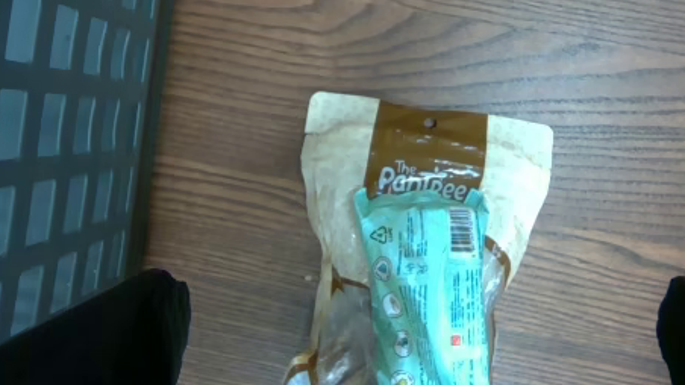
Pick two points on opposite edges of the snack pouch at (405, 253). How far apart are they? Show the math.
Actual size ≈ 12.2 cm
Opposite edges: (321, 246), (519, 263)
Size in the image = sqrt((519 - 321)^2 + (263 - 246)^2) = 199 px
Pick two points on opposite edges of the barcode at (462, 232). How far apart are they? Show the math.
Actual size ≈ 2.4 cm
Opposite edges: (462, 208), (462, 252)
Size in the image = 252 - 208 = 44 px
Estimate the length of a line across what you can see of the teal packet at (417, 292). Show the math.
Actual size ≈ 6.0 cm
Opposite edges: (372, 294), (483, 291)
Size in the image = sqrt((483 - 372)^2 + (294 - 291)^2) = 111 px
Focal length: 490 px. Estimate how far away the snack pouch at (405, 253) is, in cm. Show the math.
Depth = focal length * actual size / size in the image = 490 * 12.2 / 199 = 30.0 cm
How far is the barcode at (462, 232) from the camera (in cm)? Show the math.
Depth = focal length * actual size / size in the image = 490 * 2.4 / 44 = 26.7 cm
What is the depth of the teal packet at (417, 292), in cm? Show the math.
Depth = focal length * actual size / size in the image = 490 * 6.0 / 111 = 26.5 cm
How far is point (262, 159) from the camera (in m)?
0.318
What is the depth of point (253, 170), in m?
0.318
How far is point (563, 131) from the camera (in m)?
0.314
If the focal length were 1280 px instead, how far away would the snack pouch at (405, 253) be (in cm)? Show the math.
Depth = focal length * actual size / size in the image = 1280 * 12.2 / 199 = 78.5 cm
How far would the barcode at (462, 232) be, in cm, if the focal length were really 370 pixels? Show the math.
Depth = focal length * actual size / size in the image = 370 * 2.4 / 44 = 20.2 cm
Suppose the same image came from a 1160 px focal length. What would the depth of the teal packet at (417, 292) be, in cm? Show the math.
Depth = focal length * actual size / size in the image = 1160 * 6.0 / 111 = 62.7 cm
